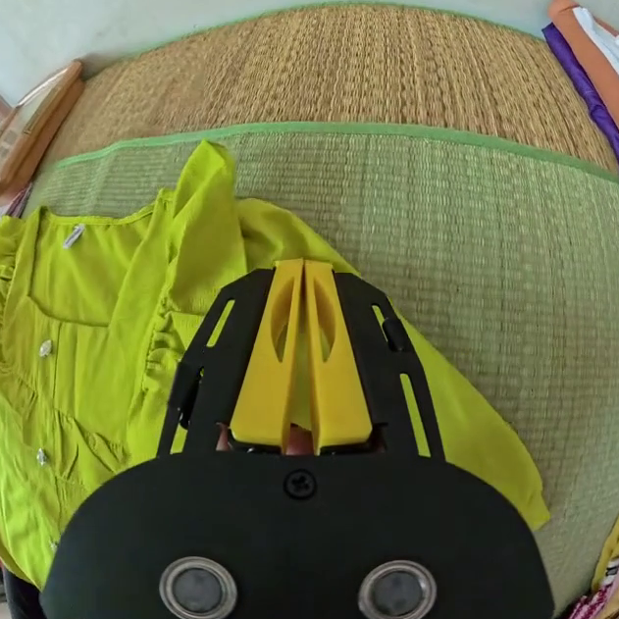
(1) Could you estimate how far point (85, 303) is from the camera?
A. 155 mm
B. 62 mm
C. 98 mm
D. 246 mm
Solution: D
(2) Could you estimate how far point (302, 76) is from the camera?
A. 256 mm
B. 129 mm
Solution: A
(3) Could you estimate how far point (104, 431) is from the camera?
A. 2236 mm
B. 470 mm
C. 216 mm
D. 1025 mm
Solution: C
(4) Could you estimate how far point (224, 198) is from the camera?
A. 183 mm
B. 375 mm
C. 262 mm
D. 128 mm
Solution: A
